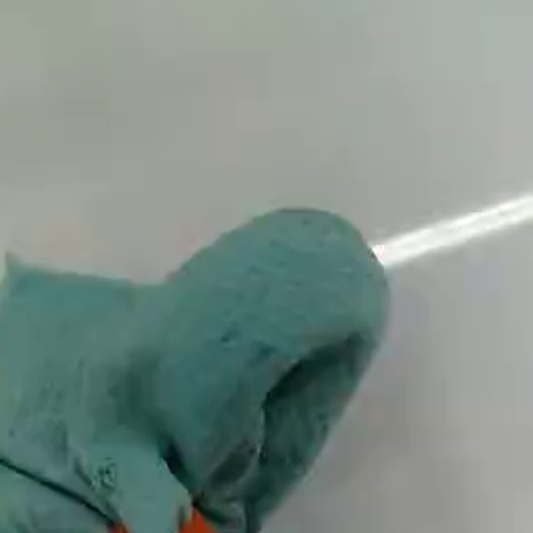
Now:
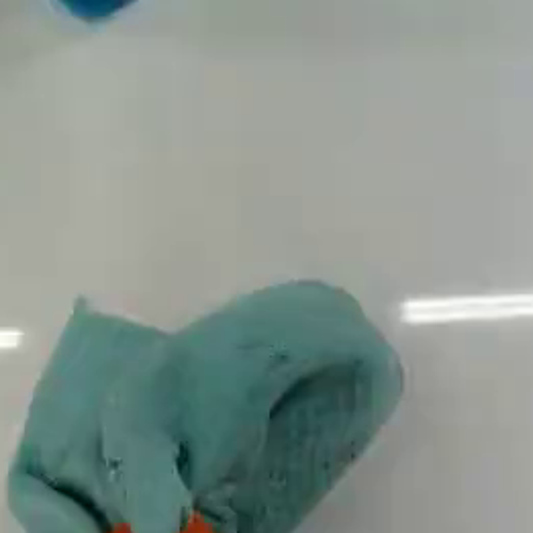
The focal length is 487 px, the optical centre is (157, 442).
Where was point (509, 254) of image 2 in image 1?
hidden
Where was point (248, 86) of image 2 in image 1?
out of view
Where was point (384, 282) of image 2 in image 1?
hidden
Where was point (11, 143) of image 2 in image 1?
out of view
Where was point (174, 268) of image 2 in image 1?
out of view
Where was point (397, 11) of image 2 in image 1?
out of view
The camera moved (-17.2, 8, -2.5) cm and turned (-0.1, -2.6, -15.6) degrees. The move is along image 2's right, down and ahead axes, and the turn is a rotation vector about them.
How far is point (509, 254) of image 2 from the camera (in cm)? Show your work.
Match in image 1: hidden, so can't triangulate
Estimated depth ≈ 24.9 cm
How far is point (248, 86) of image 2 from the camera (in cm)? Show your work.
Match in image 1: out of view, so can't triangulate
Estimated depth ≈ 29.1 cm
